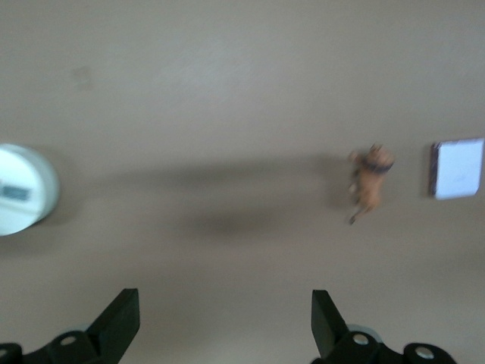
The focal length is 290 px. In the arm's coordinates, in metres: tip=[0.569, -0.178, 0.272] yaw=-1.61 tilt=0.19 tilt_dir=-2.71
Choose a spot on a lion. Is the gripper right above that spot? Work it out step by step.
Lion: at (370, 180)
Going straight down, the gripper lands at: (220, 179)
Error right in the picture ~ 0.206 m
Error up in the picture ~ 0.000 m
Picture right, in the arm's axes = (cos(yaw), sin(yaw)) = (cos(-1.61), sin(-1.61)) = (-0.039, -0.999)
Picture up, in the arm's axes = (-sin(yaw), cos(yaw)) = (0.999, -0.039)
Move = error right * picture right + error up * picture up = 0.206 * (-0.039, -0.999) + 0.000 * (0.999, -0.039) = (-0.008, -0.206) m
New position = tip + move = (0.569, -0.178) + (-0.008, -0.206) = (0.561, -0.384) m
Length of the move = sqrt((-0.008)**2 + (-0.206)**2) = 0.206 m
Lined up (within 0.02 m)? 0.206 >= 0.02, so no
